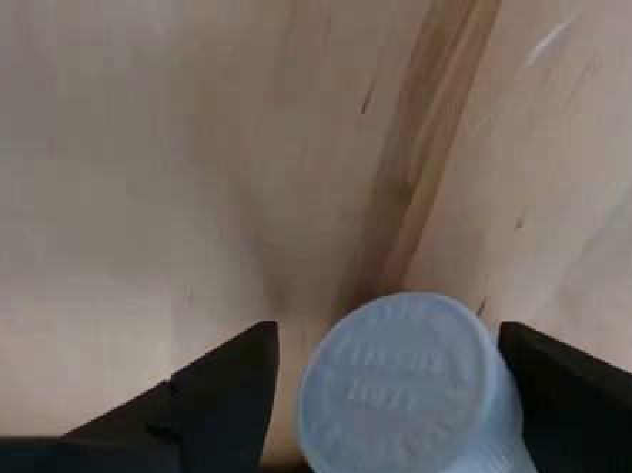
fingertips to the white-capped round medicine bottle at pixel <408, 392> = 0.025 metres
